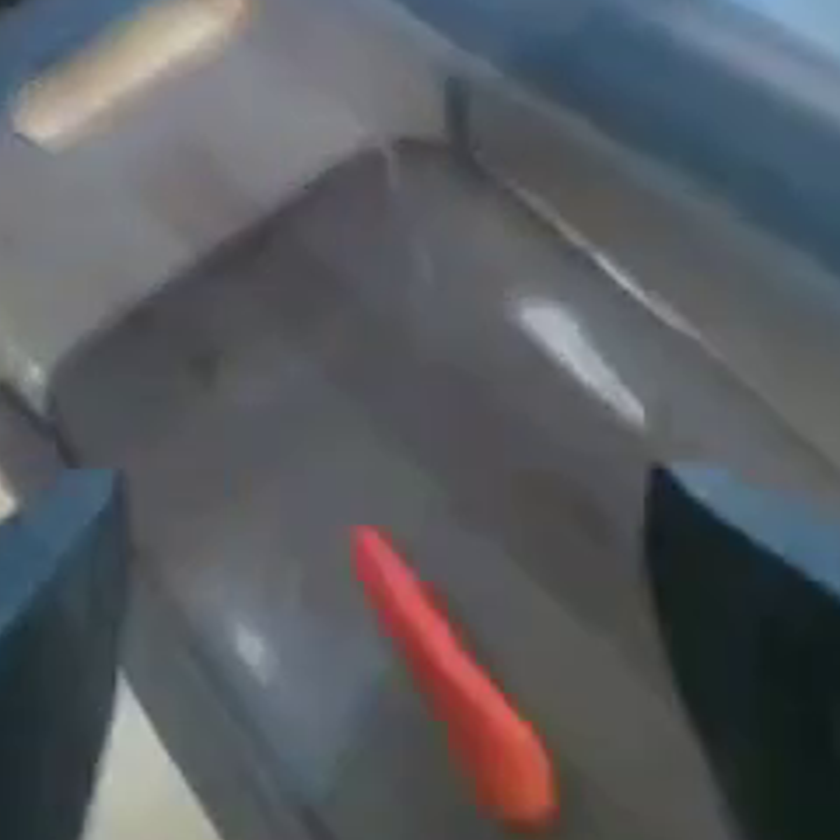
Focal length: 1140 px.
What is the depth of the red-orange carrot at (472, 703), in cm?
20.7
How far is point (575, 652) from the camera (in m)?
0.211
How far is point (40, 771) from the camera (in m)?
0.079
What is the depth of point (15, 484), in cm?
25.5
